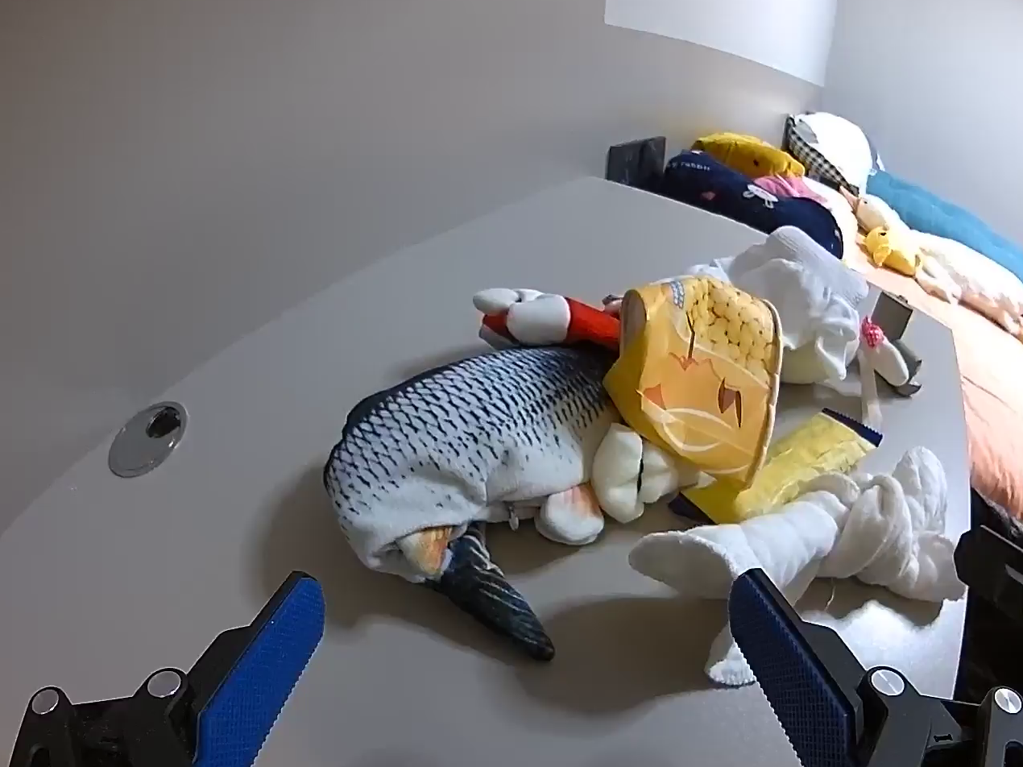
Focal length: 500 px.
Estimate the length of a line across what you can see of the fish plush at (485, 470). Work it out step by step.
Real size ~ 11.5 cm
Edges: (347, 416), (603, 516)
Apparent size = sqrt((603 - 347)**2 + (516 - 416)**2) = 275 px
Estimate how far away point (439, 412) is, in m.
0.189
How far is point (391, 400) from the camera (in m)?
0.198
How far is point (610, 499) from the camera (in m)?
0.207
